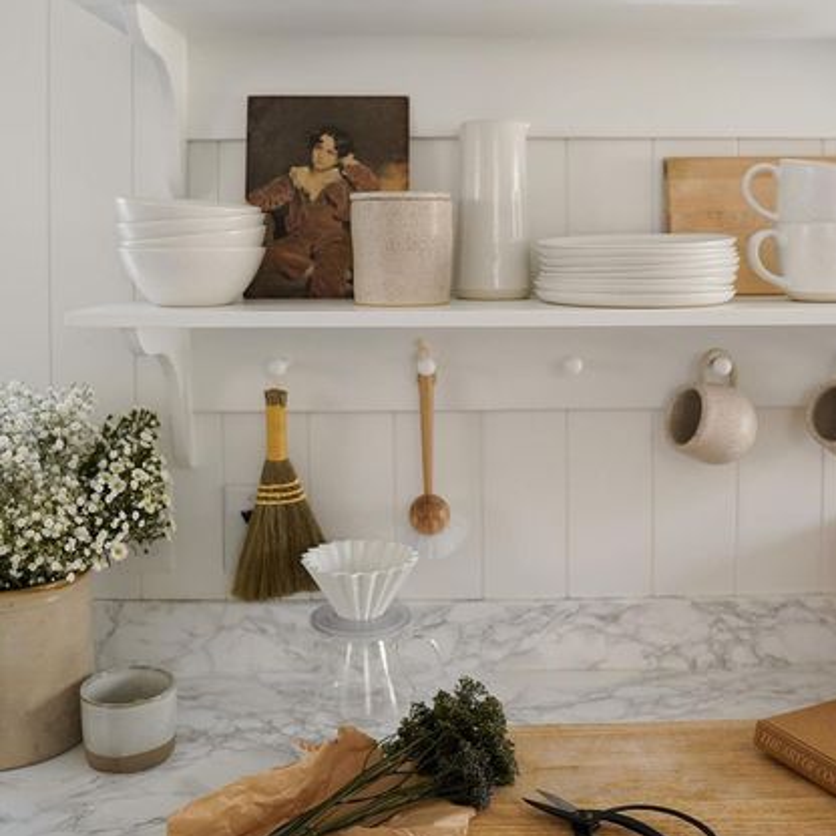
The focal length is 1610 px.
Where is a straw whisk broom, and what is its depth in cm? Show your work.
Position in the image: (276, 519)
Opposite edges: (272, 595), (282, 388)
Size in pixels = √((282 - 272)² + (595 - 388)²) = 207 px
Physical size ≈ 22.3 cm
Depth = focal length · physical size / size in pixels = 1610 · 22.3 / 207 = 173.4 cm
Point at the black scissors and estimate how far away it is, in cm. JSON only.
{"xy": [628, 822], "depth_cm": 144.3}
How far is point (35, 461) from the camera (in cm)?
160.0
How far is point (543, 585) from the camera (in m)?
1.776
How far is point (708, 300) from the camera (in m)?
1.587
